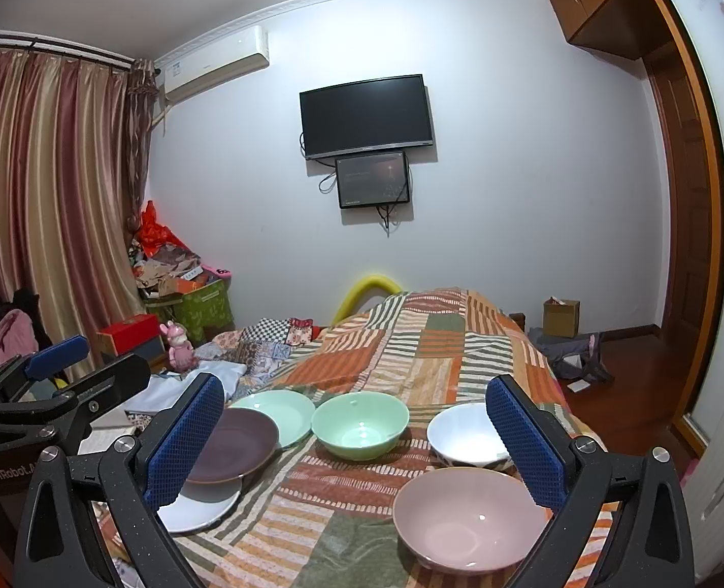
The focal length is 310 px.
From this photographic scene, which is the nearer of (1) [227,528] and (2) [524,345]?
(1) [227,528]

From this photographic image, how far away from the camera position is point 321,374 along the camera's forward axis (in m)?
0.682

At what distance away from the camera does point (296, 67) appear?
5.167ft

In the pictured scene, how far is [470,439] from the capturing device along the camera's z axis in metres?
0.416

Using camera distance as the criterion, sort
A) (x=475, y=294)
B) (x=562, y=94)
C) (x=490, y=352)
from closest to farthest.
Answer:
(x=490, y=352), (x=475, y=294), (x=562, y=94)

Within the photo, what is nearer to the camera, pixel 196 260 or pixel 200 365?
pixel 200 365

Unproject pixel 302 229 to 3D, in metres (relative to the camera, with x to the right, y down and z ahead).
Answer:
(-0.361, -0.393, 1.858)

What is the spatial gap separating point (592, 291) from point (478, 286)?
818 mm

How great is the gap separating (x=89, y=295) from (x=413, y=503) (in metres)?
1.968

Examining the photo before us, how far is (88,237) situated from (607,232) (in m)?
3.219

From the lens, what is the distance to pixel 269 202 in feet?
6.061

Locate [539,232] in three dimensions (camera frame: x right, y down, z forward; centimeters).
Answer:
(105.1, -35.7, 161.4)

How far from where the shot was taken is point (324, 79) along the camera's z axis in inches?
62.05

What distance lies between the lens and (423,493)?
0.943 feet

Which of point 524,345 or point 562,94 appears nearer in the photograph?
point 524,345

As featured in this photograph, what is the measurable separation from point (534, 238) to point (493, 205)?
1.056 ft

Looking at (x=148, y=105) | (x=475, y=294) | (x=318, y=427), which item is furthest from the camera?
(x=148, y=105)

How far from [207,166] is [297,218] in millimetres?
790

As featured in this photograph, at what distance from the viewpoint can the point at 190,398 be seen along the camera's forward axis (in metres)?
0.086

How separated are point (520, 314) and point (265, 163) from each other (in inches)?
65.24

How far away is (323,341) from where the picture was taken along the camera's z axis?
924 millimetres

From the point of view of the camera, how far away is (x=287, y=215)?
185.1cm

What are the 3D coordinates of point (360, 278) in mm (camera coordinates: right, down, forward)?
(-8, -96, 1878)
